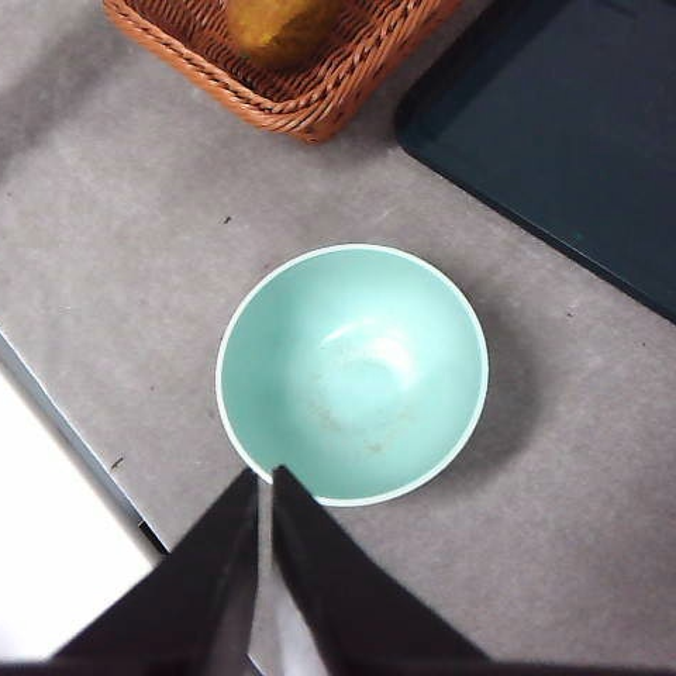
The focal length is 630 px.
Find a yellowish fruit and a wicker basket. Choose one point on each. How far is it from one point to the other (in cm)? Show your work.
Yellowish fruit: pixel (280, 24), depth ~ 36.9 cm
Wicker basket: pixel (292, 85), depth ~ 39.8 cm
Gap in the image plane ~ 2.5 cm
Depth gap = 39.8 - 36.9 = 2.9 cm
Distance = sqrt(gap in the image plane**2 + depth gap**2) = sqrt(2.5**2 + 2.9**2) = 3.8 cm
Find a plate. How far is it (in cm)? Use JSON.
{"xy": [589, 141], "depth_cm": 33.4}
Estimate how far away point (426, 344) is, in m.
0.309
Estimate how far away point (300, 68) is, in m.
0.399
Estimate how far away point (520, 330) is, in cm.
31.7
